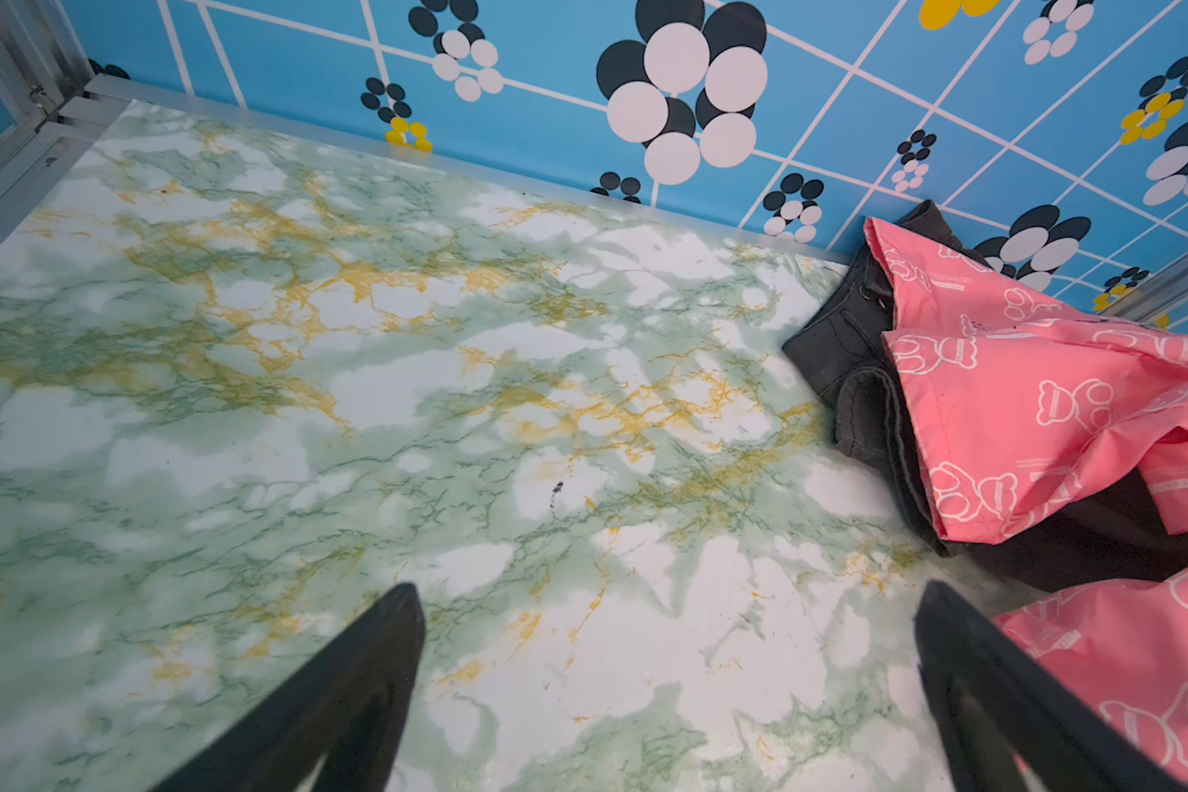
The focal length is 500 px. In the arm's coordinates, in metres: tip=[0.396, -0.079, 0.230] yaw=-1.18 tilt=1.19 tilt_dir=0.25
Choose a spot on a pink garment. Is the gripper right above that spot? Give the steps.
Pink garment: at (1052, 396)
Going straight down, the gripper lands at: (505, 718)
Offset right in the image ≈ 0.353 m
Offset up in the image ≈ 0.180 m
Image right, in the arm's axes = (cos(yaw), sin(yaw)) = (cos(-1.18), sin(-1.18)) = (0.381, -0.925)
Image up, in the arm's axes = (-sin(yaw), cos(yaw)) = (0.925, 0.381)
Move = offset right × image right + offset up × image up = 0.353 × (0.381, -0.925) + 0.180 × (0.925, 0.381) = (0.301, -0.258) m
New position = tip + move = (0.396, -0.079) + (0.301, -0.258) = (0.697, -0.337) m
Length of the move = √(0.301² + (-0.258)²) = 0.396 m
Lined up (within 0.02 m)? 0.396 ≥ 0.02, so no
